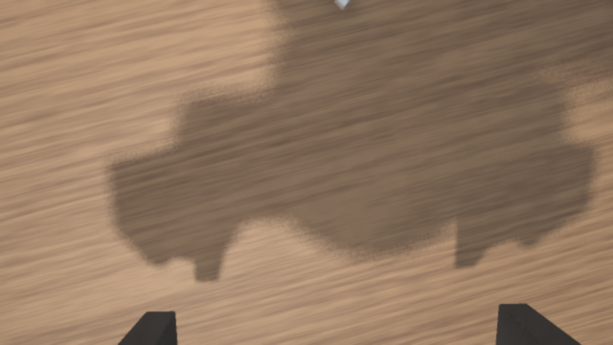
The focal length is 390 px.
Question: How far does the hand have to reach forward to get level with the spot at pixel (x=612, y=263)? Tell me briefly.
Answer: The spot at pixel (x=612, y=263): 4.1cm.

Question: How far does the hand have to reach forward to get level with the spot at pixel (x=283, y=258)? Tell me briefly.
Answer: The spot at pixel (x=283, y=258): 3.5cm.

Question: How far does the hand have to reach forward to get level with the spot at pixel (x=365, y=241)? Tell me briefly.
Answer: The spot at pixel (x=365, y=241): 3.6cm.

